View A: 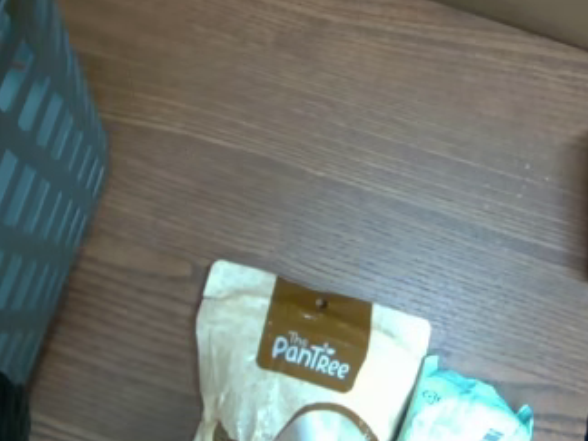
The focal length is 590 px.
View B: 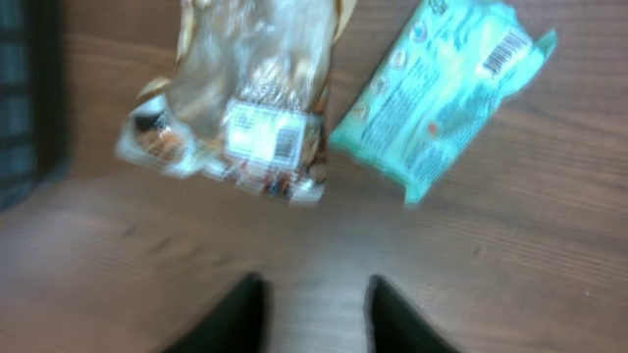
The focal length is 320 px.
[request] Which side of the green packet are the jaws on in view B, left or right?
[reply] left
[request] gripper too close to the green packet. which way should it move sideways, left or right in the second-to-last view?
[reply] left
